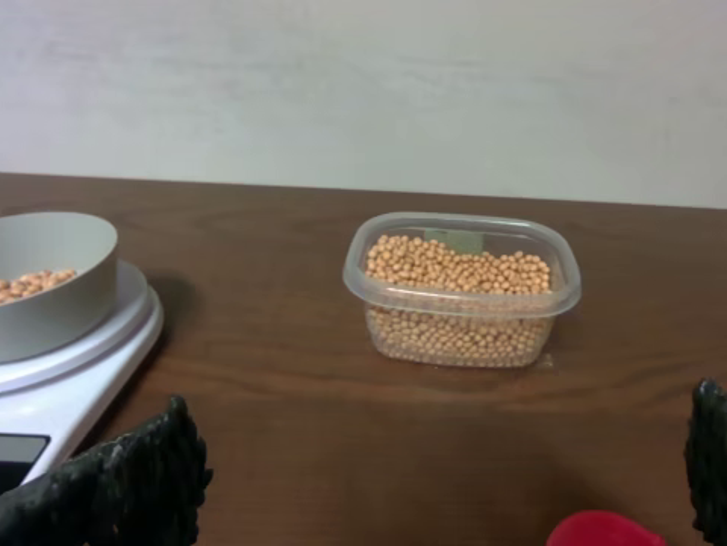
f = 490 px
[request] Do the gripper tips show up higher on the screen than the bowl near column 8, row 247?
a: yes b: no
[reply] b
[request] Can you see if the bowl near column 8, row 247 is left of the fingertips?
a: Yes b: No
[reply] a
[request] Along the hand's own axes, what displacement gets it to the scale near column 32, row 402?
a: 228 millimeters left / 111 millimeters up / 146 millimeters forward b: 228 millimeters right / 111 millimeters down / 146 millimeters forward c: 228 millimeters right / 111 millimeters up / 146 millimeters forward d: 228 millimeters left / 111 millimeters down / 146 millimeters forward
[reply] d
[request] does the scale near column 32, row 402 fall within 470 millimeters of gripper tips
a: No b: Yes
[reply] b
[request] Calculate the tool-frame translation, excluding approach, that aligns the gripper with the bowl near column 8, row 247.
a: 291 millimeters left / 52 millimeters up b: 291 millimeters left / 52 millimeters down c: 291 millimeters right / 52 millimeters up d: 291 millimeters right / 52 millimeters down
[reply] b
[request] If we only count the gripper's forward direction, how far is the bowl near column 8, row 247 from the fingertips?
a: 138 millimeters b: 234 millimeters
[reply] b
